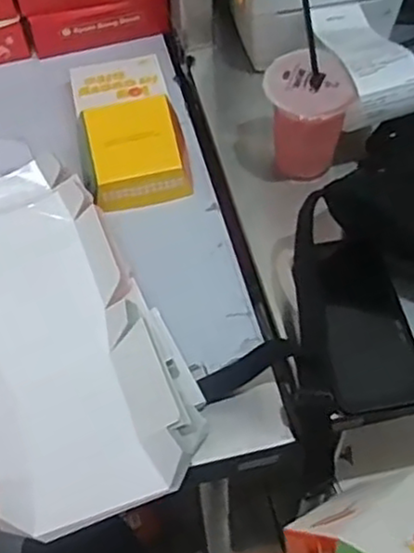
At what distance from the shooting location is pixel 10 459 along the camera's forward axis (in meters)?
0.540

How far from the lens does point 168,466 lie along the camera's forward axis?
1.757 ft

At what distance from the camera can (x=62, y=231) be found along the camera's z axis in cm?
67.6

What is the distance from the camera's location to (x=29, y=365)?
23.56 inches

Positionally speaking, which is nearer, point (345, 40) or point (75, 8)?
point (345, 40)

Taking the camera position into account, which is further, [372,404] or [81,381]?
[372,404]

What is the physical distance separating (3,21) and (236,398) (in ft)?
1.811

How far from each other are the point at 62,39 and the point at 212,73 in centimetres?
19.7

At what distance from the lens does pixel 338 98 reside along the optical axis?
0.641 m

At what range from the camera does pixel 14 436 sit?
55.3 cm

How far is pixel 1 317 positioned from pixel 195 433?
21.4cm

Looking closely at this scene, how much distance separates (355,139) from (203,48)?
249 millimetres

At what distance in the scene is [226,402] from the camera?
61.6 cm

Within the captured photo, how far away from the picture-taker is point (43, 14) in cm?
84.3

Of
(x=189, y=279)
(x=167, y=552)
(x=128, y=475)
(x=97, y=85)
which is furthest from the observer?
(x=167, y=552)

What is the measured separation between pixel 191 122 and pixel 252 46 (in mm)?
109

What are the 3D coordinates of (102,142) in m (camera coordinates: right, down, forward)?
(-0.109, -0.139, 0.711)

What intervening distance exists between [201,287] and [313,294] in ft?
0.413

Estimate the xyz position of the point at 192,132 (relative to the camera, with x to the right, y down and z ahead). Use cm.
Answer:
(-1.7, -16.7, 79.6)

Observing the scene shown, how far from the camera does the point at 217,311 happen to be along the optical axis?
2.154ft

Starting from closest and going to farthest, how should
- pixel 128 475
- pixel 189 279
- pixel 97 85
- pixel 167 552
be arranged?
pixel 128 475 → pixel 189 279 → pixel 97 85 → pixel 167 552

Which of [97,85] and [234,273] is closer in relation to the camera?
[234,273]

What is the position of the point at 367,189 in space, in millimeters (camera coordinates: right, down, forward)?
(146, -79, 631)
